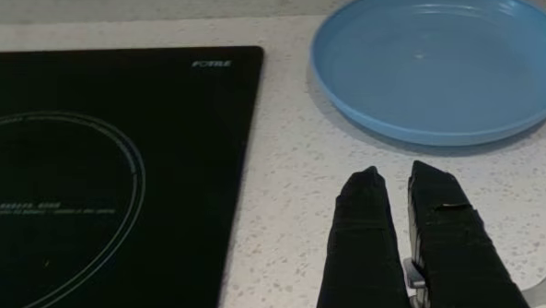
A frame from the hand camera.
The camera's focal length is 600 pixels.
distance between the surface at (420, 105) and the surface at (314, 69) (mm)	82
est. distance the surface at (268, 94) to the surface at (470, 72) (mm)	158
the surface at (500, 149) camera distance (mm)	400
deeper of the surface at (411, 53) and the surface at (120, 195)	surface at (411, 53)
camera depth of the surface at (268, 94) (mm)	472
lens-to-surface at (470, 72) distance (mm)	457
